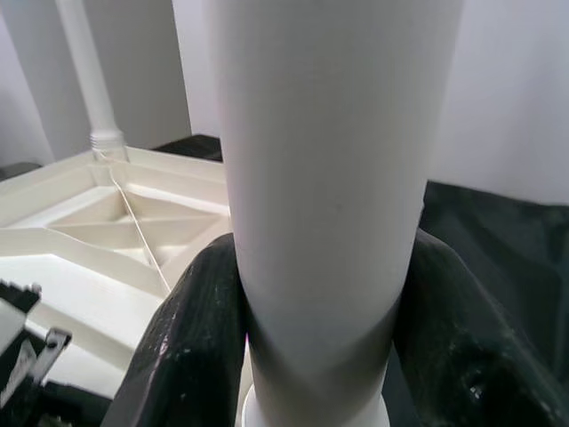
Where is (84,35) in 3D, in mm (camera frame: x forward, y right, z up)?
(481, -274, 241)

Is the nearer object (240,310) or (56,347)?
(240,310)

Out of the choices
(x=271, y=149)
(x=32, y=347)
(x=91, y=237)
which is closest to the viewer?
(x=271, y=149)

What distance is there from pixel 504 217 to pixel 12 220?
2.048 feet

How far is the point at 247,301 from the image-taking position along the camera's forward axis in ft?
0.23

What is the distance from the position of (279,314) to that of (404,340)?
0.03 metres

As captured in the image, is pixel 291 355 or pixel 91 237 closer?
pixel 291 355

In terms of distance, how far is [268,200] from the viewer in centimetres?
5.6

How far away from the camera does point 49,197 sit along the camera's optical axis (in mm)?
481

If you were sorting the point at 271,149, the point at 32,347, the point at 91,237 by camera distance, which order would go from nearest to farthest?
the point at 271,149
the point at 32,347
the point at 91,237

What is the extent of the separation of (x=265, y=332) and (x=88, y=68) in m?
0.56

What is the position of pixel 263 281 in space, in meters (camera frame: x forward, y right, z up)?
(0.063, -0.004, -0.012)

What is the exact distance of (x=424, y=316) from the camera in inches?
2.47

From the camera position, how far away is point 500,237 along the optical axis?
17.18 inches

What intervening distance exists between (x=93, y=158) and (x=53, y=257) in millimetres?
235

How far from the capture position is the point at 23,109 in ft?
2.52

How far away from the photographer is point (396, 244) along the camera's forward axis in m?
0.06

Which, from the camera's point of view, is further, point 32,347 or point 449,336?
point 32,347

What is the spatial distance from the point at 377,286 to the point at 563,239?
1.586 ft

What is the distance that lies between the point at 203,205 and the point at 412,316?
16.10 inches

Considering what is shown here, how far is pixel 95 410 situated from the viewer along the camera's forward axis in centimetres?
18.9

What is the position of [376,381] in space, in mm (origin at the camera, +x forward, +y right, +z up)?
(78, 20, -37)

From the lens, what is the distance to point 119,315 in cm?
29.6
